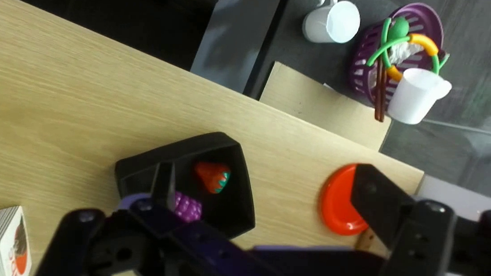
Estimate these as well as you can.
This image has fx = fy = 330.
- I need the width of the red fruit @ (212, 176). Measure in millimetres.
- Looks like 44 mm.
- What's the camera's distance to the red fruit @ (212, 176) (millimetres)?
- The red fruit @ (212, 176) sits about 455 mm away.
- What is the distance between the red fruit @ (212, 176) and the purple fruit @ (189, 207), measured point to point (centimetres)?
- Roughly 5 cm.
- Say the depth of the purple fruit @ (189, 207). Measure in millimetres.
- I'd estimate 458 mm.
